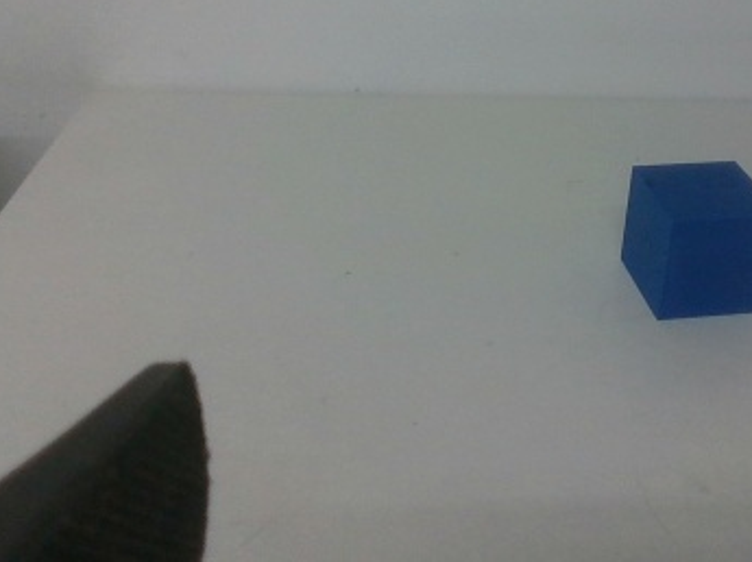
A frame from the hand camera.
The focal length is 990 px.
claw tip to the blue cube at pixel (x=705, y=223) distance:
12 inches
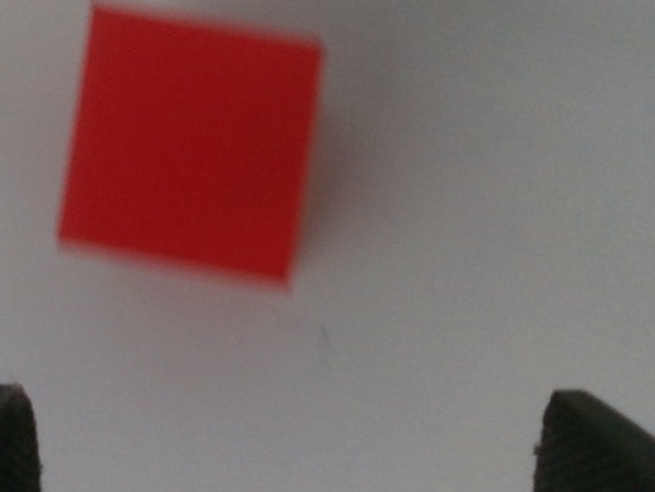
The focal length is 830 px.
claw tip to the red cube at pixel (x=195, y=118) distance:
3 inches
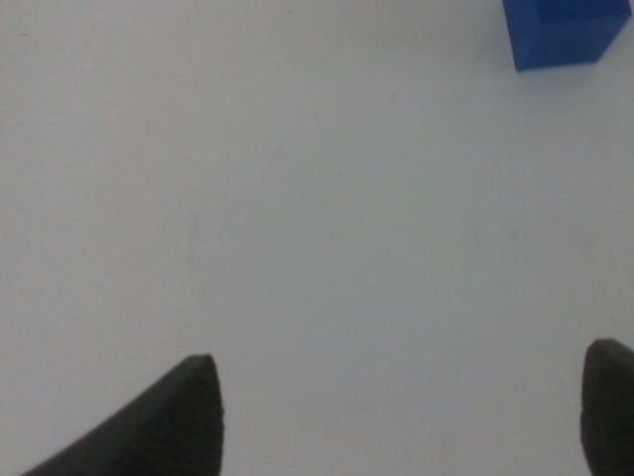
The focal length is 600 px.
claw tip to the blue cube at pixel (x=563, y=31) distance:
11 inches
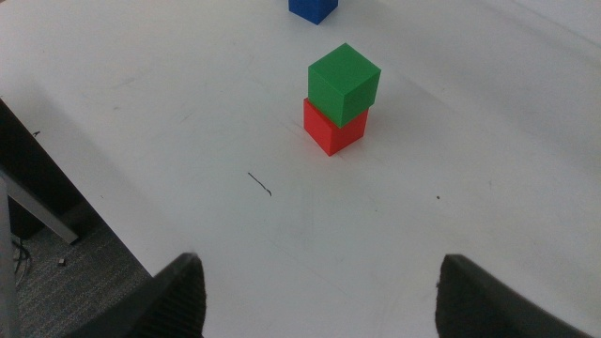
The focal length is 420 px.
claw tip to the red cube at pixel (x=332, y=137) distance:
13 inches
